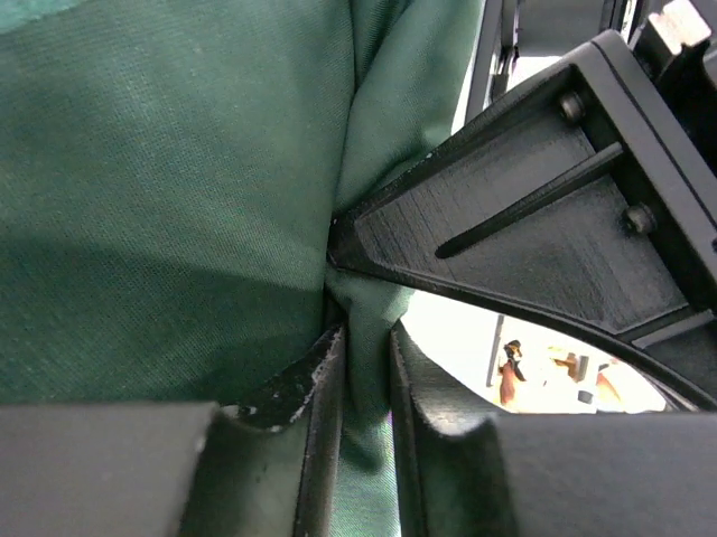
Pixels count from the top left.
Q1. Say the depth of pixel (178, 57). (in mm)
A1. approx. 82 millimetres

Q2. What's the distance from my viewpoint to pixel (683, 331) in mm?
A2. approx. 101 millimetres

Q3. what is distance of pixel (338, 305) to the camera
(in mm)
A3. approx. 140 millimetres

